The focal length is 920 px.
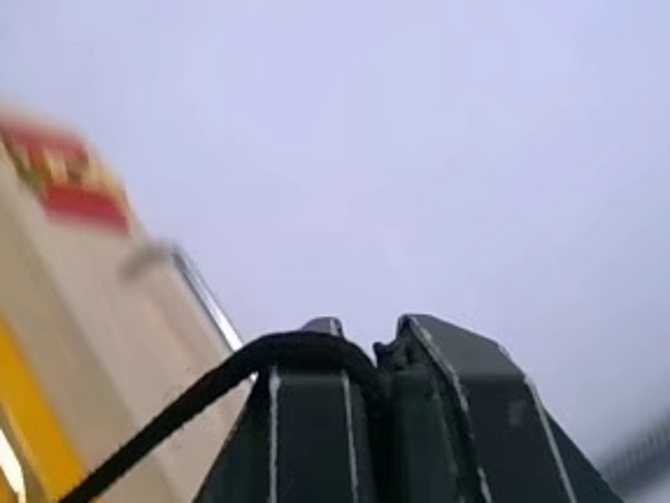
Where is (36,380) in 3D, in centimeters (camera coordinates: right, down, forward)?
(-11.4, 5.0, 34.4)

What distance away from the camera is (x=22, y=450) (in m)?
0.34

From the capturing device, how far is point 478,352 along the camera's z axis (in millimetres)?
85

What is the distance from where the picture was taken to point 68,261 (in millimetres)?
366

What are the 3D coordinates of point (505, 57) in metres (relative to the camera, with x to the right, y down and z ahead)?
(0.117, -0.134, 0.644)

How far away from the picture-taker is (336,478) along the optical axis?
6.8cm

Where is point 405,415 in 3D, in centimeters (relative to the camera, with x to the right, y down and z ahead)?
(0.6, 1.4, 7.8)

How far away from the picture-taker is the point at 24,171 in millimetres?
388

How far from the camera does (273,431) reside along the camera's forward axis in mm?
72

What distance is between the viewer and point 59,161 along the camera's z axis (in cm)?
41.8

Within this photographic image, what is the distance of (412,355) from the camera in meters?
0.09

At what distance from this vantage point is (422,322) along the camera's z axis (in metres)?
0.09
